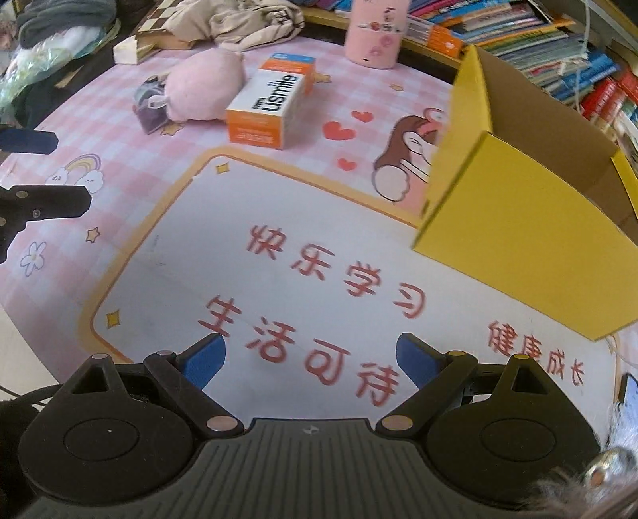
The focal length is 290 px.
**Work out how far the surface at <166, 36> is from the camera's viewpoint. (in centimeters) Return JSON.**
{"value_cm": 35.1}

**Tell me which of the usmile box at <271, 104> and the yellow box at <530, 240> is more distant from the lens. Return JSON.**
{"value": "usmile box"}

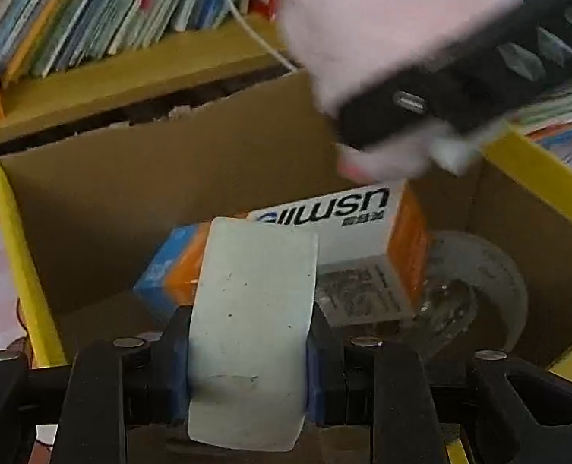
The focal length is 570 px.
**Work out how far the surface at <267, 144> is from the camera's viewpoint. (in centimeters) Return JSON.**
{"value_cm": 32.7}

**Tell me which of the surface at <216, 261> and the box at <99, 203> is more distant from the lens. Return JSON.**
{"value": "box at <99, 203>"}

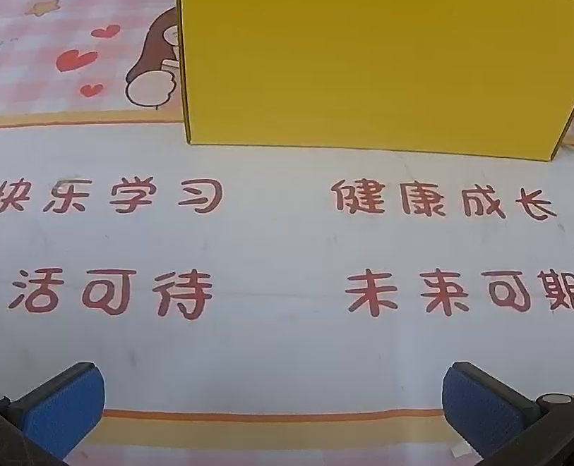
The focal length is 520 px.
**Work out how far the yellow cardboard box at <380, 69> is from the camera's viewpoint. (in centimeters) Return JSON.**
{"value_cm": 26.8}

**Tell me which of the surface at <306, 256> and the surface at <73, 144> is more distant from the lens. Return JSON.**
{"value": "surface at <73, 144>"}

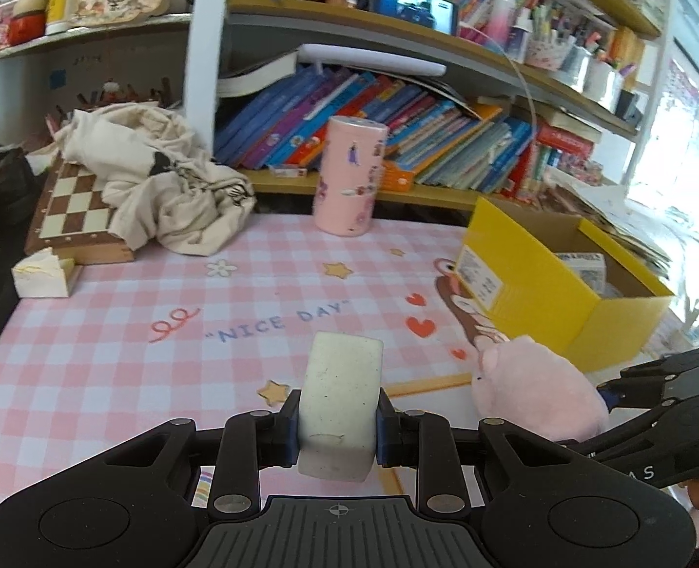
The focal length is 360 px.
**Work out how far the chessboard at <79, 212> is from the camera's viewpoint. (in centimeters) Return JSON.**
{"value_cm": 34.3}

**Tell me which of the white rounded block at <340, 397> and the pink checked mat at <145, 363> is more distant from the lens. Return JSON.**
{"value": "pink checked mat"}

